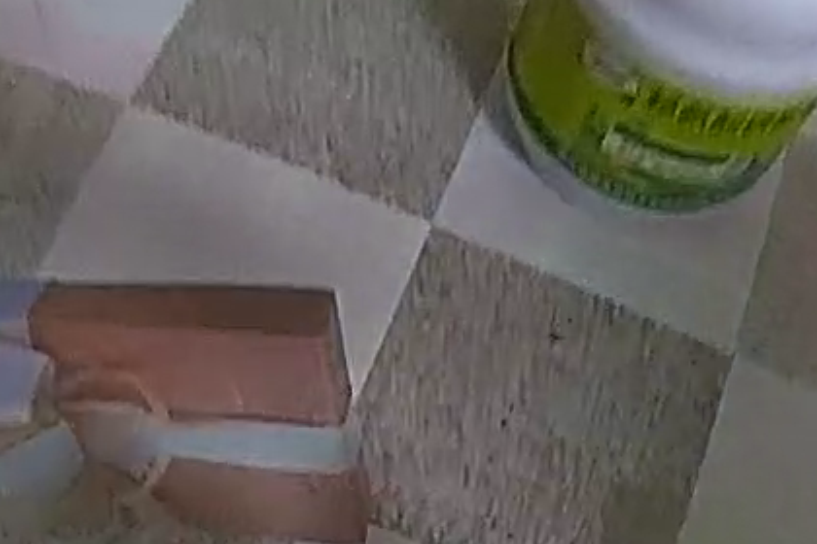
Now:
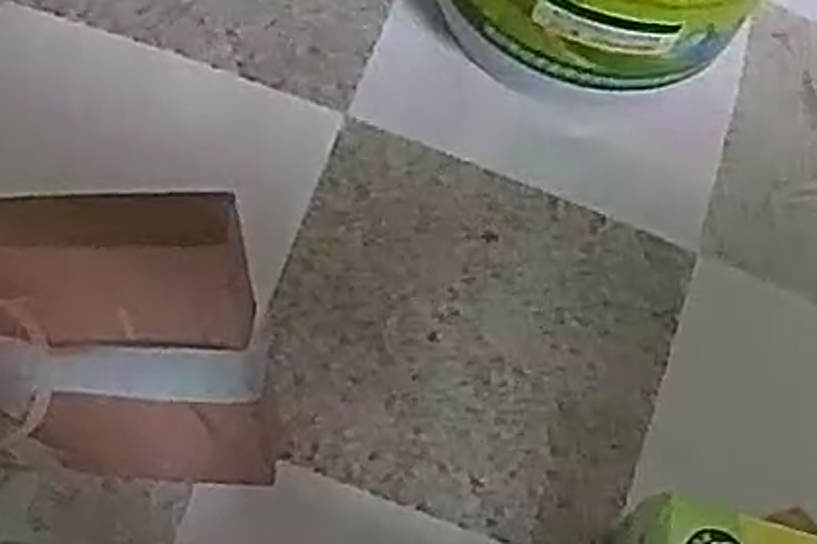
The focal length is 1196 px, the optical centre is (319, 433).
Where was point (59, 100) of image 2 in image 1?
[178, 197]
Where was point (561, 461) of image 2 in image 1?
[612, 533]
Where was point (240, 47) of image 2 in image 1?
[339, 158]
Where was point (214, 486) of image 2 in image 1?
out of view
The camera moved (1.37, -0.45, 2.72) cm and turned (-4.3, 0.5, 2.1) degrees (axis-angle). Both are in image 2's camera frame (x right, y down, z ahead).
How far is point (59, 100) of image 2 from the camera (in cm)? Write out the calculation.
Same point in image 1: (178, 197)
Lens distortion: too large to triangulate
Depth by eye ≈ 20.1 cm
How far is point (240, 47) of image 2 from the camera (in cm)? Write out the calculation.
Same point in image 1: (339, 158)
Lens distortion: too large to triangulate
Depth by eye ≈ 20.6 cm
